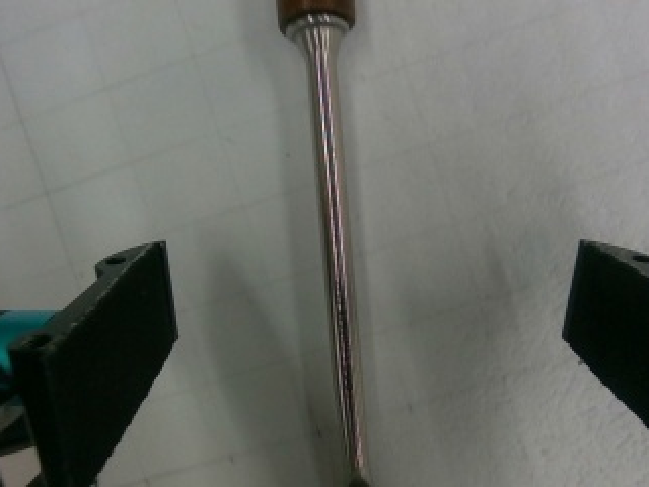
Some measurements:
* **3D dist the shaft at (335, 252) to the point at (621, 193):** 6.9cm
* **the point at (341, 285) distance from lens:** 10.5cm
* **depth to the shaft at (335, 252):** 10.5cm
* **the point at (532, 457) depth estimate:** 10.8cm
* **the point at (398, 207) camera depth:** 10.7cm
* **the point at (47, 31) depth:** 11.0cm
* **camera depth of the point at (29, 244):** 11.5cm
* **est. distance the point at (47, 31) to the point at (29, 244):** 5.5cm
